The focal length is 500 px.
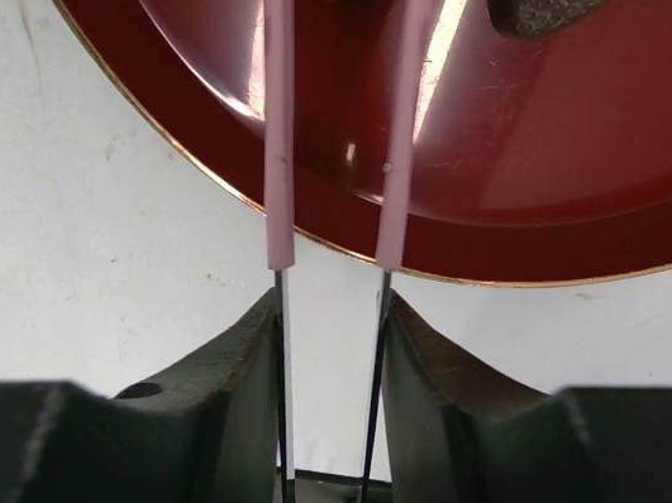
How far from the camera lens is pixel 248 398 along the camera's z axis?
0.071 metres

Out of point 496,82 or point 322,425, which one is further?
point 322,425

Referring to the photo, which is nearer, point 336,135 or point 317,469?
point 336,135

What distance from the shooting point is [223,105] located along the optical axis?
6.35 inches

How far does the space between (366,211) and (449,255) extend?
3.4cm

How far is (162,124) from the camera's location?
14.2 centimetres

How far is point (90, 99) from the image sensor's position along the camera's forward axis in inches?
6.49

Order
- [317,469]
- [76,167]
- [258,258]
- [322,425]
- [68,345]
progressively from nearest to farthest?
[76,167], [258,258], [68,345], [322,425], [317,469]

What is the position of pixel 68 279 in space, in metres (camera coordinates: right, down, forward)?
(-0.114, 0.012, 0.210)

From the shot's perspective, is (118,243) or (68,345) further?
(68,345)

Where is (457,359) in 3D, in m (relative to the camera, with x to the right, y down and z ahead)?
(0.022, 0.020, 0.090)

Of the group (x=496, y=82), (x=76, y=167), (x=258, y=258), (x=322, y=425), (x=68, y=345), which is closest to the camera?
(x=496, y=82)

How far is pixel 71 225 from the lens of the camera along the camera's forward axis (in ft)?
0.638

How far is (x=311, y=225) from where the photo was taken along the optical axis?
166 millimetres

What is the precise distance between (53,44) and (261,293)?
4.66 inches

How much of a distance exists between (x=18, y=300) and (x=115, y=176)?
0.085 m

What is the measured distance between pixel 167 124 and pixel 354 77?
60 millimetres

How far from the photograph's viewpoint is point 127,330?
0.746ft

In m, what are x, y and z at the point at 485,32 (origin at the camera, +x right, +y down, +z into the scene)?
(0.046, -0.068, 0.150)

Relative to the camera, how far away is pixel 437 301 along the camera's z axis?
0.217 metres

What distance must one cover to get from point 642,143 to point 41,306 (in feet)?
0.825

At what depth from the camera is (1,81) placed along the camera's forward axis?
0.161 m
